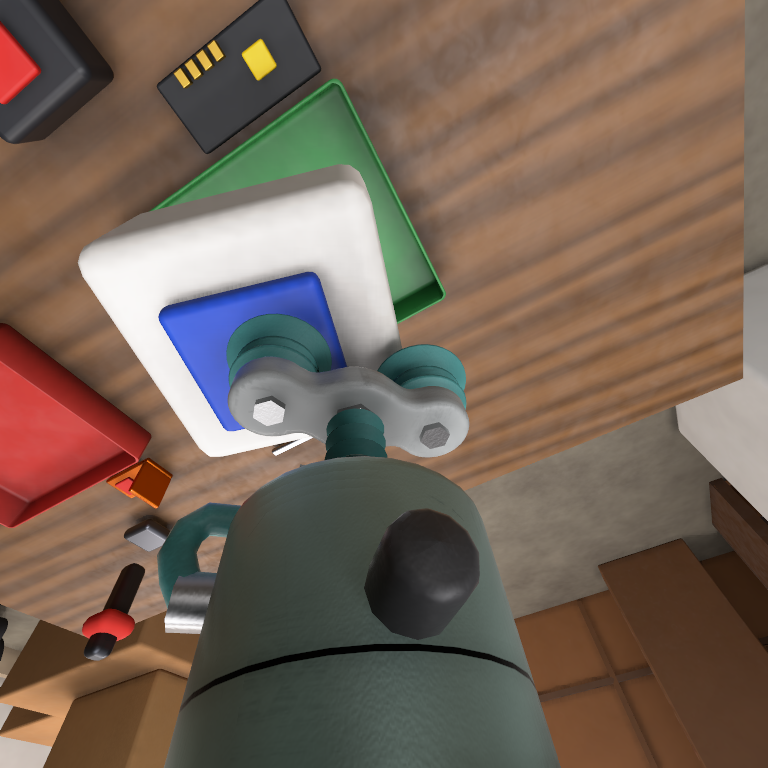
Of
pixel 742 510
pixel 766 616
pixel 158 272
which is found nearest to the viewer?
pixel 158 272

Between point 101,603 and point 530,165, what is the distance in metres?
1.10

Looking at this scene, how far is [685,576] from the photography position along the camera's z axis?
7.234 ft

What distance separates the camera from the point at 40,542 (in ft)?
2.32

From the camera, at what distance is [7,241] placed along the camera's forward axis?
415 millimetres

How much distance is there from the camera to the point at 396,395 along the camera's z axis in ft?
0.37

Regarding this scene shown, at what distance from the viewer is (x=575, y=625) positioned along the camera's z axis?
2.62 meters

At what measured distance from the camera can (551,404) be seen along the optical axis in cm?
60.5

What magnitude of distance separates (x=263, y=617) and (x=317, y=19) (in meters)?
0.44

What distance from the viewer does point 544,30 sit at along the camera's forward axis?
0.35m

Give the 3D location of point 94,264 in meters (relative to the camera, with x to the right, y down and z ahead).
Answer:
(-0.083, -0.034, 0.114)

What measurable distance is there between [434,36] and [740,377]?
628 millimetres

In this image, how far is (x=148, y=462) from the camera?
0.60 metres

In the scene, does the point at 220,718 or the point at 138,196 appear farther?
the point at 138,196

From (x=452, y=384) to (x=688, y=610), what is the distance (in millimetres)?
2798

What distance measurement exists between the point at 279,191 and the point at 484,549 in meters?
0.11

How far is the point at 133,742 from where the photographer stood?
1332 millimetres

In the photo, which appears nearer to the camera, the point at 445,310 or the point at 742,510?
the point at 445,310

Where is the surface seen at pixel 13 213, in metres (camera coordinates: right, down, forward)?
(-0.371, -0.171, 0.400)

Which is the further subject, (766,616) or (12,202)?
(766,616)

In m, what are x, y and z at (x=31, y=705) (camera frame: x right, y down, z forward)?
(-1.438, 1.312, 1.628)

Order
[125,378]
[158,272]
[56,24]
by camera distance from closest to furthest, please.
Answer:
1. [158,272]
2. [56,24]
3. [125,378]

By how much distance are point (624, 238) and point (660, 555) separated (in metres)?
2.58
